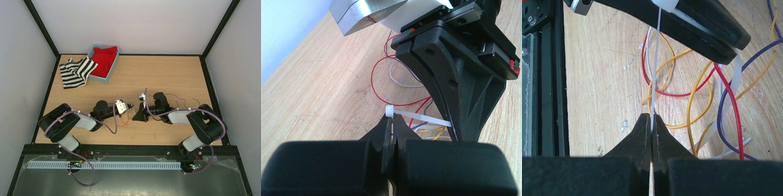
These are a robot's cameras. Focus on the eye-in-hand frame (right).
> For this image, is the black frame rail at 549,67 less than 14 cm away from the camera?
no
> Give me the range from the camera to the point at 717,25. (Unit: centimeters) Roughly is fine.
approximately 8 cm
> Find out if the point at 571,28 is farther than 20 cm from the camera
yes
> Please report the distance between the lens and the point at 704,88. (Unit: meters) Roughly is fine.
approximately 0.19 m
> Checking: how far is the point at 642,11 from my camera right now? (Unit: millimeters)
approximately 76 mm
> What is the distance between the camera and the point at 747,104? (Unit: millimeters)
approximately 174 mm
